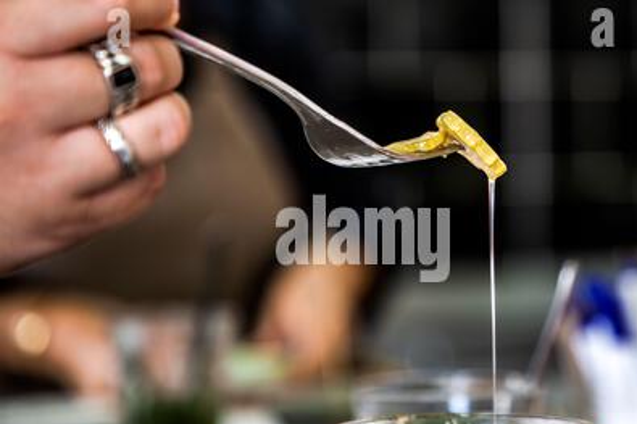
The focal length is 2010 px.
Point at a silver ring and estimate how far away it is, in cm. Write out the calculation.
Position in the image: (118, 78)
Edge pixels: (105, 42), (131, 110)
Apparent size = sqrt((131 - 105)^2 + (110 - 42)^2) = 73 px
Real size: about 2.6 cm
Distance = focal length * real size / apparent size = 2010 * 2.6 / 73 = 71.6 cm
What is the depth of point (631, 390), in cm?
88.7
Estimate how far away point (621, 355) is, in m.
0.90
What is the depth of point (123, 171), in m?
0.76
